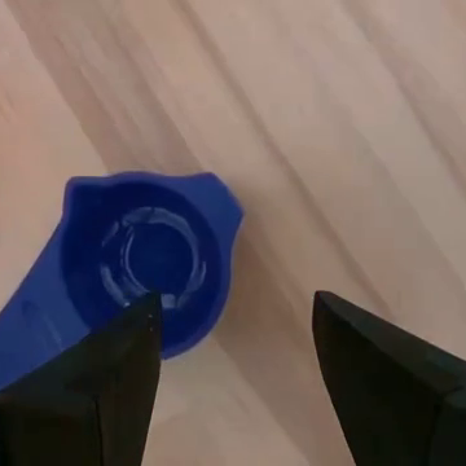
Question: Can the camera see the glossy round-bowled dark blue cup right now? Yes or no?
Answer: yes

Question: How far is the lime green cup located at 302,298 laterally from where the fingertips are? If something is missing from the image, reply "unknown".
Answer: unknown

